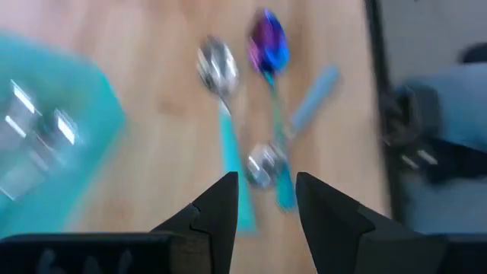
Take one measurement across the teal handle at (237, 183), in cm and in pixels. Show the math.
Real size: about 12.4 cm
Endpoints: (220, 105), (248, 232)
Apparent size = sqrt((248 - 220)^2 + (232 - 105)^2) = 130 px
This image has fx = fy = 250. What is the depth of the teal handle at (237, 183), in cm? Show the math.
Depth = focal length * real size / apparent size = 250 * 12.4 / 130 = 23.8 cm
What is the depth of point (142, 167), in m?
0.231
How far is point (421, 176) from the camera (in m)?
0.234
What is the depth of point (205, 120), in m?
0.249
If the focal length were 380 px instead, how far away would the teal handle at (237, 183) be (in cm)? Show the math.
Depth = focal length * real size / apparent size = 380 * 12.4 / 130 = 36.2 cm
